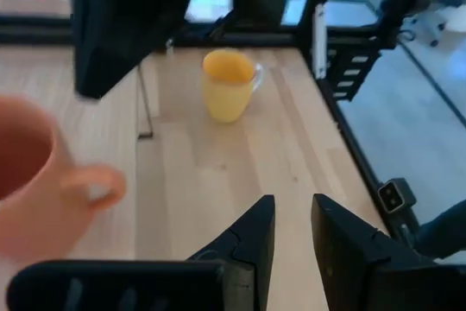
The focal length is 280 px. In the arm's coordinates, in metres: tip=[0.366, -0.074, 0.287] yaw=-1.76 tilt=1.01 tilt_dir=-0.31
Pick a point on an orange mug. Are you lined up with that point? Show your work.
Orange mug: pixel (43, 206)
Going straight down, the gripper lands: below the picture
Gap right in the picture ≈ -0.136 m
Gap up in the picture ≈ 0.027 m
Picture right, in the arm's axes = (cos(yaw), sin(yaw)) = (cos(-1.76), sin(-1.76)) = (-0.188, -0.982)
Picture up, in the arm's axes = (-sin(yaw), cos(yaw)) = (0.982, -0.188)
Move = gap right * picture right + gap up * picture up = -0.136 * (-0.188, -0.982) + 0.027 * (0.982, -0.188) = (0.052, 0.128) m
Goal = tip + move = (0.366, -0.074) + (0.052, 0.128) = (0.418, 0.054) m
Length of the move = sqrt(0.052^2 + 0.128^2) = 0.138 m
Lined up (within 0.02 m)? 0.138 >= 0.02, so no
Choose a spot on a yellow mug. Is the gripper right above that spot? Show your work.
Yellow mug: pixel (233, 74)
Going straight down, the gripper lands: below the picture
Gap right in the picture ≈ -0.036 m
Gap up in the picture ≈ 0.353 m
Picture right, in the arm's axes = (cos(yaw), sin(yaw)) = (cos(-1.76), sin(-1.76)) = (-0.188, -0.982)
Picture up, in the arm's axes = (-sin(yaw), cos(yaw)) = (0.982, -0.188)
Move = gap right * picture right + gap up * picture up = -0.036 * (-0.188, -0.982) + 0.353 * (0.982, -0.188) = (0.353, -0.031) m
Goal = tip + move = (0.366, -0.074) + (0.353, -0.031) = (0.719, -0.105) m
Length of the move = sqrt(0.353^2 + (-0.031)^2) = 0.354 m
Lined up (within 0.02 m)? 0.354 >= 0.02, so no
